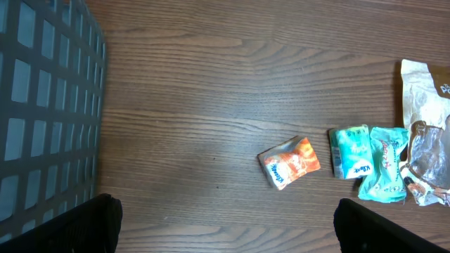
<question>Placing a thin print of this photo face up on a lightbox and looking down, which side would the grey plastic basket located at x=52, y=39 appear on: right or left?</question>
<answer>left</answer>
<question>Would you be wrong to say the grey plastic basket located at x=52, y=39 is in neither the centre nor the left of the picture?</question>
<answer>yes</answer>
